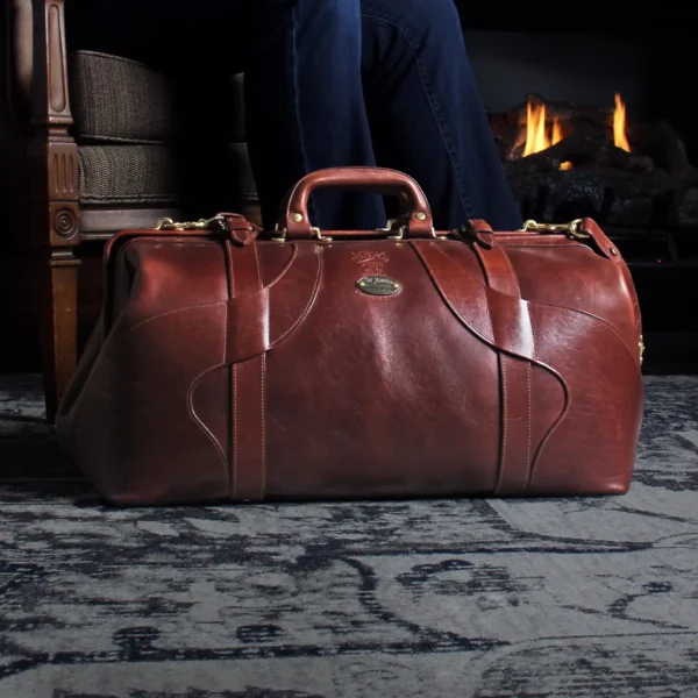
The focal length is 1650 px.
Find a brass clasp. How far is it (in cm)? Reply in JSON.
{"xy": [557, 228], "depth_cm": 169.2}
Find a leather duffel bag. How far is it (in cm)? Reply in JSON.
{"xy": [360, 358], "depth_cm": 156.4}
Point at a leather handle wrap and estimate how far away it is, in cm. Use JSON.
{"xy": [357, 184], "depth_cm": 164.9}
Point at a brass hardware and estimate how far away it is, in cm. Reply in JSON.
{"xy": [191, 223], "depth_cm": 165.3}
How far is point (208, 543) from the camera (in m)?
1.495
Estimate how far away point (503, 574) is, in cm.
142.9
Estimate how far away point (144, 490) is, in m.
1.568
